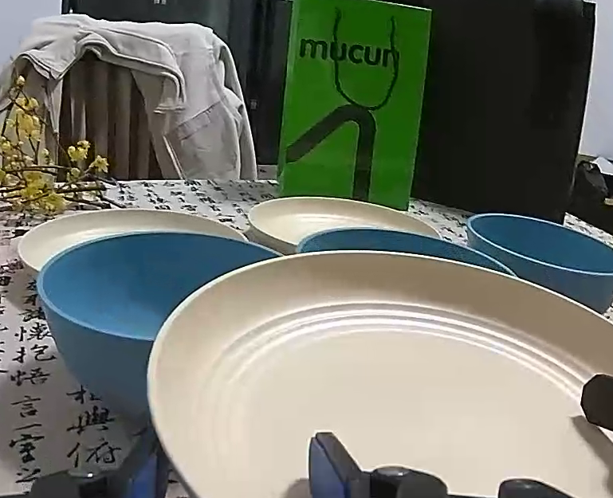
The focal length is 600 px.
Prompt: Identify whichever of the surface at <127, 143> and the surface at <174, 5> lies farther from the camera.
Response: the surface at <174, 5>

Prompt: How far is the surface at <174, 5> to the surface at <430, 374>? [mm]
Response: approximately 2210 mm

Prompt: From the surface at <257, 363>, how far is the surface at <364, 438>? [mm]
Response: approximately 45 mm

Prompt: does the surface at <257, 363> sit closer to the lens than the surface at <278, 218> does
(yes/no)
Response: yes

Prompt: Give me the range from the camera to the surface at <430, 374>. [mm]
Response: approximately 225 mm

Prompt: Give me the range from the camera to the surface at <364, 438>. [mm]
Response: approximately 187 mm

